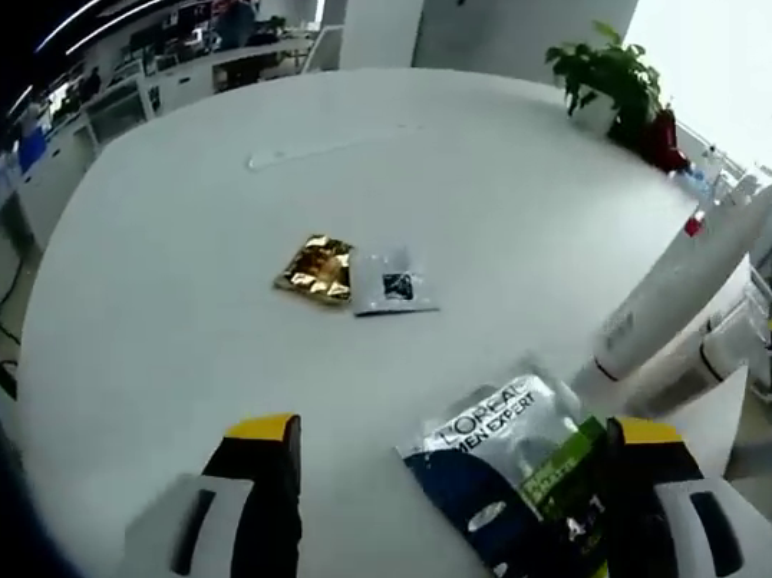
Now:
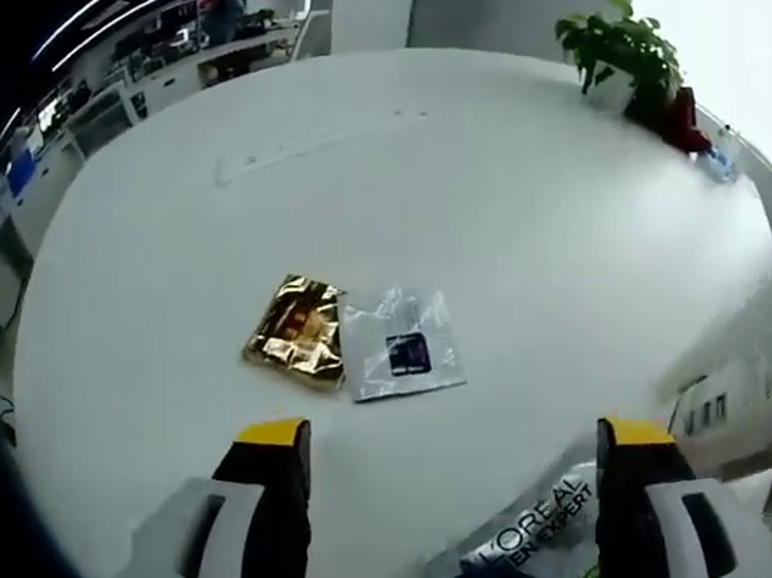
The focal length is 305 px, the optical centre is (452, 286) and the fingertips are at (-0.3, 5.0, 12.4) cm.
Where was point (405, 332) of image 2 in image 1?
[397, 272]
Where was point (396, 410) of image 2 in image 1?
[386, 324]
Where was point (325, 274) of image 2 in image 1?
[339, 235]
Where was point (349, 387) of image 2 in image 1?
[353, 306]
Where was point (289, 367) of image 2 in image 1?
[310, 291]
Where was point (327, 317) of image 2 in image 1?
[341, 262]
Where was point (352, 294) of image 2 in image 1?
[360, 249]
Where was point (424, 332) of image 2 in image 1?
[411, 274]
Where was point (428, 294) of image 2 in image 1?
[417, 254]
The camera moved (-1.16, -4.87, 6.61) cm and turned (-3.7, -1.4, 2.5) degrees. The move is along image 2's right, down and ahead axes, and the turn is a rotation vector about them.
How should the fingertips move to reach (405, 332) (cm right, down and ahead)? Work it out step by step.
Match in image 1: (397, 272)
Lens distortion: small
With the camera's turn undone = (397, 272) rotated by (3.7, 1.4, -2.5) degrees = (403, 255)
Shift in y = 255 - 332 = -77 px
Pixels from centre = 255 - 286 = -31 px
Depth = (focal length × move down - pixels from centre × move ahead) / shift = (305 × (-4.87) - (-31) × 6.61) / (-77) = (-1485.35 - (-204.91)) / (-77) = -1280.44 / (-77) = 16.6 cm
Right of the camera = (x - centre x) × depth / focal length = (405 - 452) × 16.6 / 305 = -2.6 cm
Down from the camera = (y - centre y) × depth / focal length = (332 - 286) × 16.6 / 305 = 2.5 cm
Offset = (right, down, depth) - fingertips = (-2.6, 2.5, 16.6) - (-0.3, 5.0, 12.4) = (-2.3, -2.5, 4.2) cm
Would closing now pinch that exact spot? no
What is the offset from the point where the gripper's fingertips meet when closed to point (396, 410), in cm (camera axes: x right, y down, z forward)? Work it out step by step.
Match in image 1: (386, 324)
Lens distortion: too large to triangulate
Depth ≈ 14.2 cm
Right of the camera ≈ -2.8 cm
Down from the camera ≈ 6.3 cm
Offset = (right, down, depth) - fingertips = (-2.8, 6.3, 14.2) - (-0.3, 5.0, 12.4) = (-2.5, 1.3, 1.8) cm
Would closing now pinch that exact spot? no
